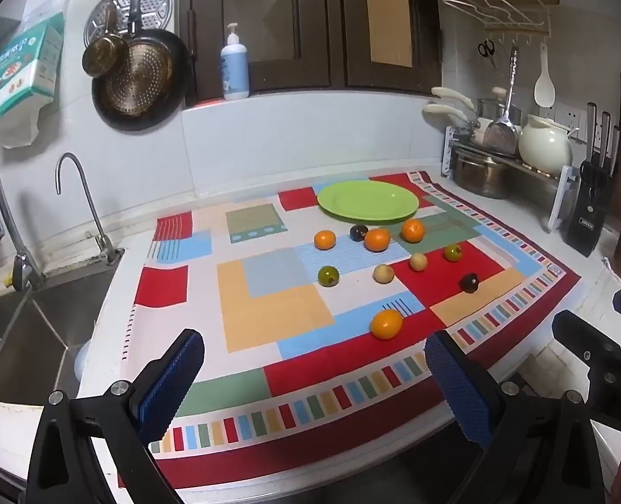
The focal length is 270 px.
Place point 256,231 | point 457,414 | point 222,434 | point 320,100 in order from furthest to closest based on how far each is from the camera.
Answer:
point 320,100 → point 256,231 → point 222,434 → point 457,414

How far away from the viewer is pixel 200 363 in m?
0.099

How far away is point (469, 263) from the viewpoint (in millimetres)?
380

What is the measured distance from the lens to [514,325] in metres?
0.262

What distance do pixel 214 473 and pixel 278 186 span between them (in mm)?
575

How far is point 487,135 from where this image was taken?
1.804ft

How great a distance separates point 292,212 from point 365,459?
0.477 m

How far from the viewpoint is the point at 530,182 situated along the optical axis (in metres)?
0.611

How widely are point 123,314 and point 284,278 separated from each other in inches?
10.08

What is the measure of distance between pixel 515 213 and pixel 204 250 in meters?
0.731

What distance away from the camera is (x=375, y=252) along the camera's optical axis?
1.383ft

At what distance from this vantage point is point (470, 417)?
6.1 centimetres

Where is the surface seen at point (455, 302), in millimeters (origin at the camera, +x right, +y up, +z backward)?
(192, -67, -312)

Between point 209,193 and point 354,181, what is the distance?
36.1 cm

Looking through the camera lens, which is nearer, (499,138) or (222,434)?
(222,434)

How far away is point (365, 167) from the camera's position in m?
0.675

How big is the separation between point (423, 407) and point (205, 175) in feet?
1.940

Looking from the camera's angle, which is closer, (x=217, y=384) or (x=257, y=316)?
(x=217, y=384)

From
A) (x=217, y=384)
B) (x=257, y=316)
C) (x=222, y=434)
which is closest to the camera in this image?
(x=222, y=434)

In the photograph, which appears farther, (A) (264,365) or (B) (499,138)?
(B) (499,138)

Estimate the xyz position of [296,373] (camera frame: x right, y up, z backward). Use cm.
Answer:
(-1.4, -12.2, -24.8)

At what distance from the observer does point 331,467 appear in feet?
0.540

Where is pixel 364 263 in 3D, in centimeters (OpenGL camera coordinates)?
(8.1, -1.7, -39.8)
